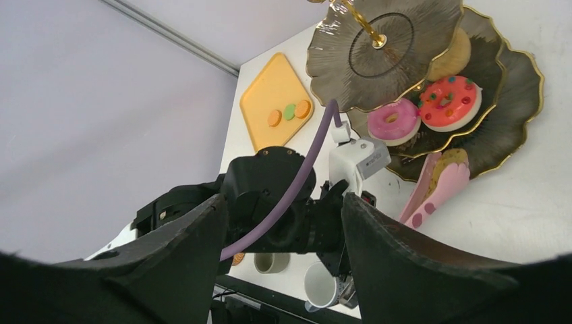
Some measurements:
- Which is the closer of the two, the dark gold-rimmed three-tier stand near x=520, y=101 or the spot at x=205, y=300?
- The spot at x=205, y=300.
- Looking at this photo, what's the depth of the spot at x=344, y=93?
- About 31.4 cm.
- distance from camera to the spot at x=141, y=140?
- About 84.0 cm.
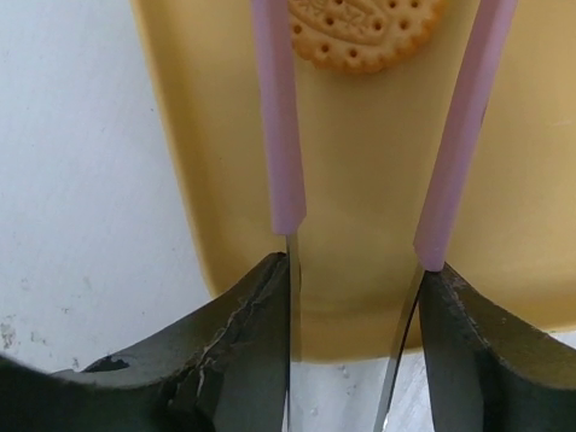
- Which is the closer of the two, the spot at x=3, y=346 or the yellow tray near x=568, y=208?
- The yellow tray near x=568, y=208.
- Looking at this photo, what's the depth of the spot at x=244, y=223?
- About 15.8 cm.
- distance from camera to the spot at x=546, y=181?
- About 13.6 cm.
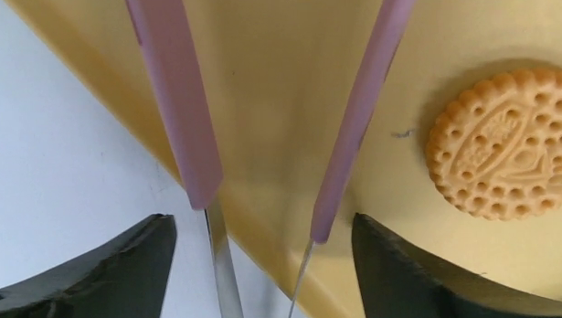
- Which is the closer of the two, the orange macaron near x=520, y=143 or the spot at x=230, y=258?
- The orange macaron near x=520, y=143.
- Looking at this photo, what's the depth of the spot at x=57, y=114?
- About 15.9 cm.
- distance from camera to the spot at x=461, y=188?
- About 12.7 cm.
